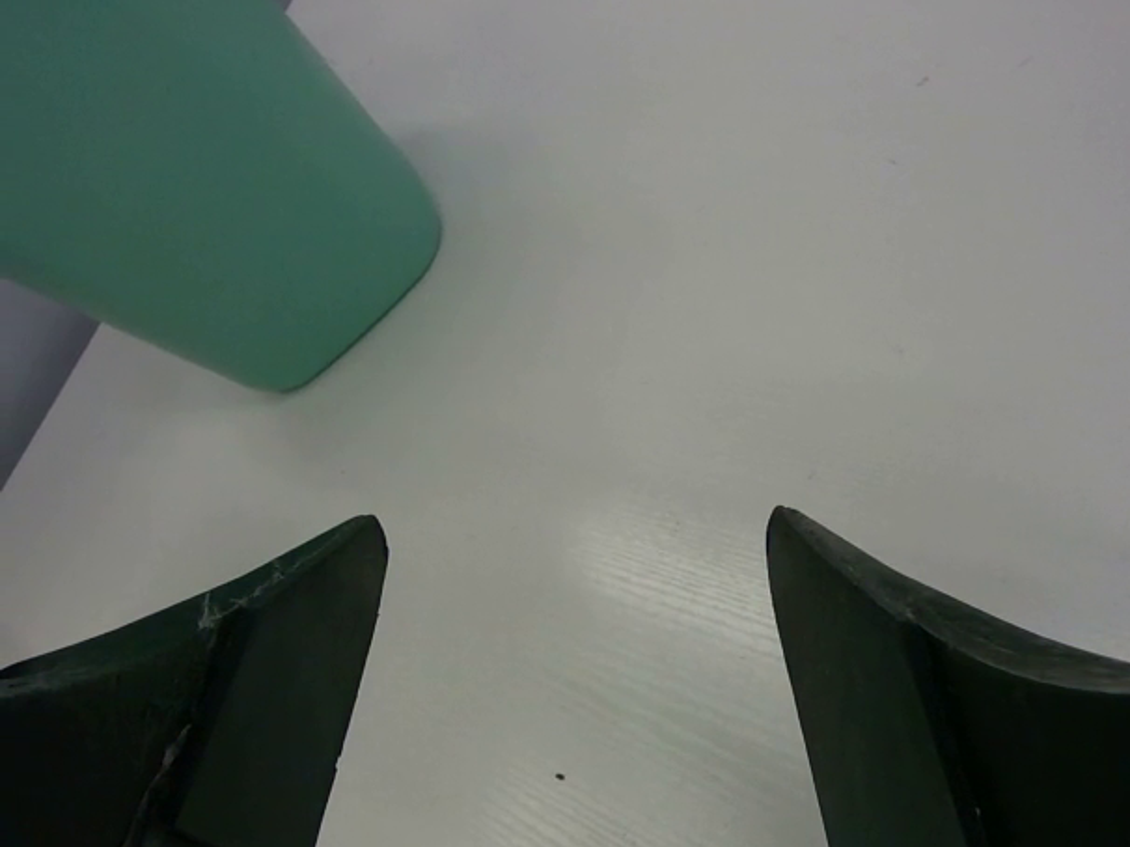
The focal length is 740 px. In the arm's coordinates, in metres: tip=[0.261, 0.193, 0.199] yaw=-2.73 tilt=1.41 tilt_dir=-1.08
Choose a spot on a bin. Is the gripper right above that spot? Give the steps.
Bin: at (196, 178)
Spot straight below the gripper: (788, 683)
Gap right in the image ≈ -0.224 m
Gap up in the image ≈ 0.233 m
Image right, in the arm's axes = (cos(yaw), sin(yaw)) = (cos(-2.73), sin(-2.73)) = (-0.916, -0.400)
Image up, in the arm's axes = (-sin(yaw), cos(yaw)) = (0.400, -0.916)
Move = gap right × image right + gap up × image up = -0.224 × (-0.916, -0.400) + 0.233 × (0.400, -0.916) = (0.298, -0.124) m
Goal = tip + move = (0.261, 0.193) + (0.298, -0.124) = (0.559, 0.069) m
Length of the move = √(0.298² + (-0.124)²) = 0.323 m
Lined up (within 0.02 m)? 0.323 ≥ 0.02, so no
